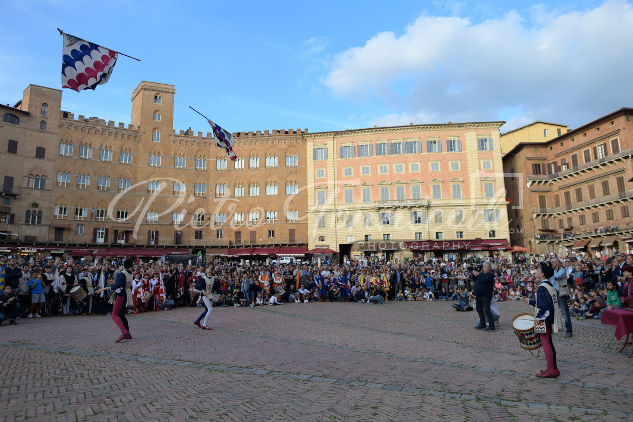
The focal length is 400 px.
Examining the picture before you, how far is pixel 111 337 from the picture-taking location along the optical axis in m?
9.89

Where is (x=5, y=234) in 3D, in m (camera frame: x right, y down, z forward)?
(-32.67, 2.50, 42.03)

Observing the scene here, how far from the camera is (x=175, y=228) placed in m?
51.1

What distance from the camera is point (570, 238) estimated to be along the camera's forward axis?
43.8 metres

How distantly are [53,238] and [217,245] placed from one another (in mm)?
18181

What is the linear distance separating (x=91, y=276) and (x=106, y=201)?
38.0m

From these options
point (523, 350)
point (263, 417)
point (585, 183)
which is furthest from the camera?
point (585, 183)

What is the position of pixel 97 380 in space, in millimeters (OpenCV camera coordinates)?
(-3380, 2603, 6172)

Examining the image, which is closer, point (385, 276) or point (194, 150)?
point (385, 276)

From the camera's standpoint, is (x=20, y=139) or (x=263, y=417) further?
(x=20, y=139)

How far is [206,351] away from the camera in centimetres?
836

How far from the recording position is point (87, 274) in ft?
48.9

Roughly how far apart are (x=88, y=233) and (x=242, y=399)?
1935 inches

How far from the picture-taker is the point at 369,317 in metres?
14.2

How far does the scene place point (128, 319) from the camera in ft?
44.7

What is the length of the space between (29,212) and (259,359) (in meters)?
48.3

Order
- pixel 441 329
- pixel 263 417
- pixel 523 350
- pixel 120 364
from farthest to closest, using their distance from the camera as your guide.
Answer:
pixel 441 329, pixel 523 350, pixel 120 364, pixel 263 417

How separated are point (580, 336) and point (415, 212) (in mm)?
37688

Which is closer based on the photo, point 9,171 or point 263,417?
point 263,417

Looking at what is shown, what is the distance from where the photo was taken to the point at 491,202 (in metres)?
46.9

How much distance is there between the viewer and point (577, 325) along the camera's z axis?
1201 centimetres

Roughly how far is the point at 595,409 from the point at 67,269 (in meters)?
15.7

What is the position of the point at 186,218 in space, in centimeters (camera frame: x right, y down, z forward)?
(-1687, 101, 5184)
